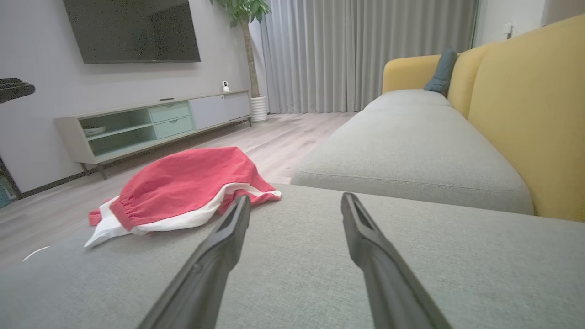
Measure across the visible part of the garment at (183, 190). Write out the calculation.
Real size ≈ 32.6 cm
Opposite edges: (89, 221), (256, 167)
Apparent size = √((256 − 89)² + (221 − 167)²) = 176 px
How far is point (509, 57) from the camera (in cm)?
73.2
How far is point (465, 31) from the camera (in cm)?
266.7
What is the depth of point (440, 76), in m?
1.92
